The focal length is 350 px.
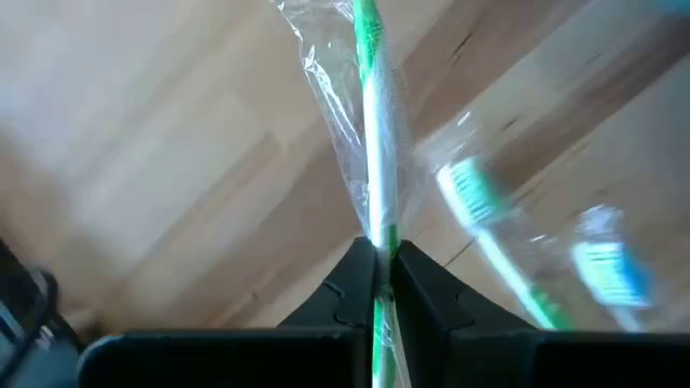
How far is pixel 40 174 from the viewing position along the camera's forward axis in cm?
19.7

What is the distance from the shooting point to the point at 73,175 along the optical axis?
0.194m

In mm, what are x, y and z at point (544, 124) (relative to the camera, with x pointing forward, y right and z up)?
(152, 87, 32)

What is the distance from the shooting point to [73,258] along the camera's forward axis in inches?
7.82

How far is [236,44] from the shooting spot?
0.173m

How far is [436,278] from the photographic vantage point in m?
0.076

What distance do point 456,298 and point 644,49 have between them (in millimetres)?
151

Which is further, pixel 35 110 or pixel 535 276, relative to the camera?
pixel 35 110

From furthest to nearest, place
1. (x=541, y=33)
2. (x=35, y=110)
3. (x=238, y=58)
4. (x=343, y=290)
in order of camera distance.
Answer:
(x=35, y=110) → (x=238, y=58) → (x=541, y=33) → (x=343, y=290)

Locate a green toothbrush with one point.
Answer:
(370, 140)

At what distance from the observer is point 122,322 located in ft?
0.647

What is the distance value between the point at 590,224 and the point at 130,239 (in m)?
0.230

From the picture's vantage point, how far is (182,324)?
0.627 feet

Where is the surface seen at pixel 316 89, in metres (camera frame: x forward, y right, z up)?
(0.168, -0.015, 0.052)

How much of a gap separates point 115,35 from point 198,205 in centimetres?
10.1

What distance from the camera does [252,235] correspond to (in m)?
0.180

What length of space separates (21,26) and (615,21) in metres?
0.296
